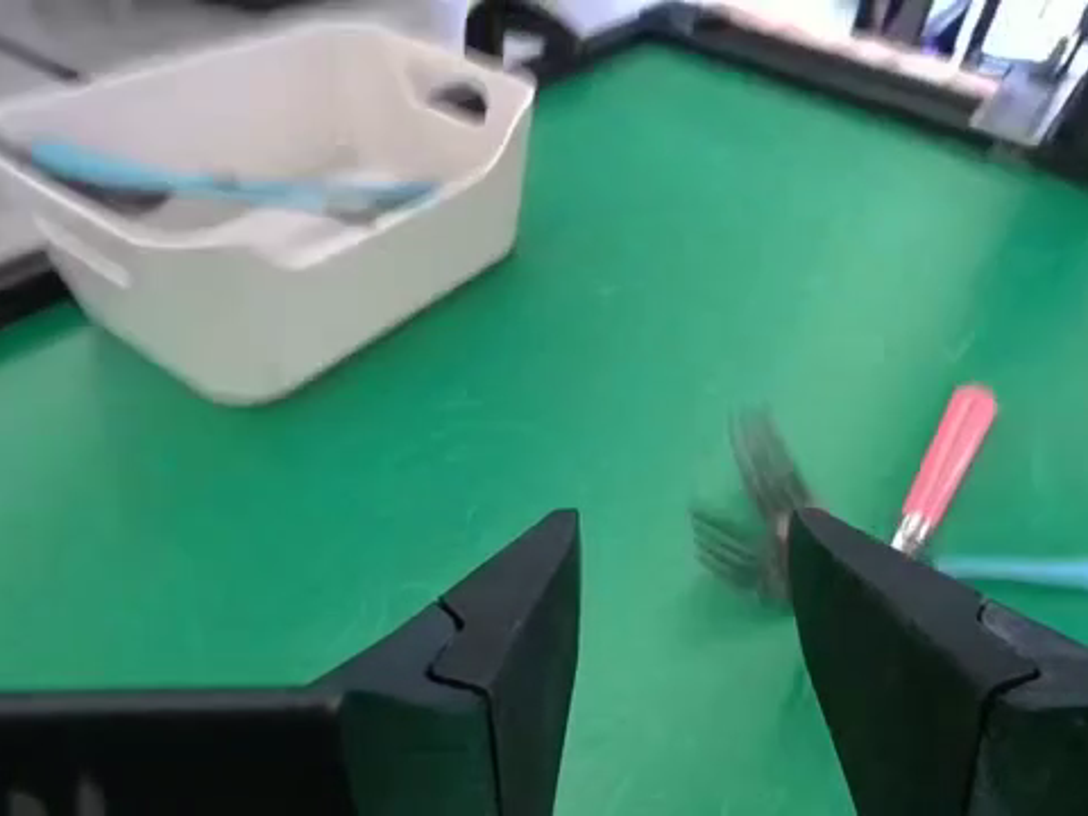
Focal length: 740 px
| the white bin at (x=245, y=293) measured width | 20.1 centimetres |
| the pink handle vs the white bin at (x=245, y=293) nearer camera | the white bin |
